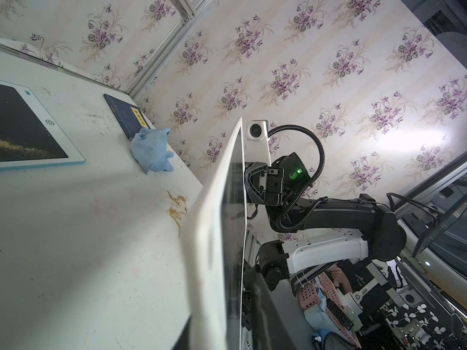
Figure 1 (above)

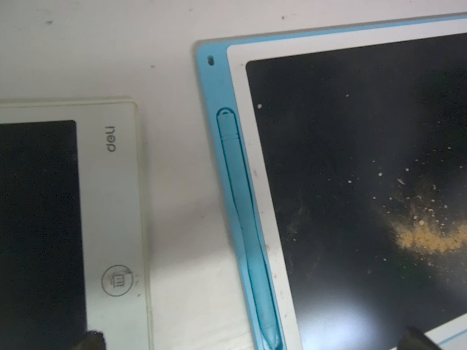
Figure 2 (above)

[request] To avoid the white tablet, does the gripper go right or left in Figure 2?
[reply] left
